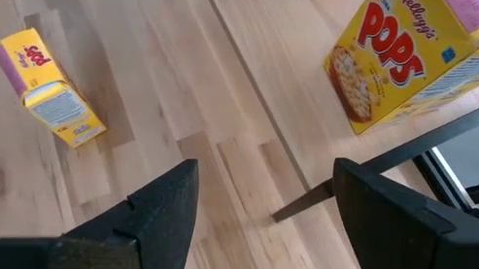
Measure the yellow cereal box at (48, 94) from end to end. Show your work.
Actual size ≈ 13.3 cm
Edges: (8, 37), (83, 142)
Size in the image = √((83 − 8)² + (142 − 37)²) = 129 px
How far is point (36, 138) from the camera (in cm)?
37.2
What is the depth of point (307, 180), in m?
0.24
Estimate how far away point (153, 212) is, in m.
0.07
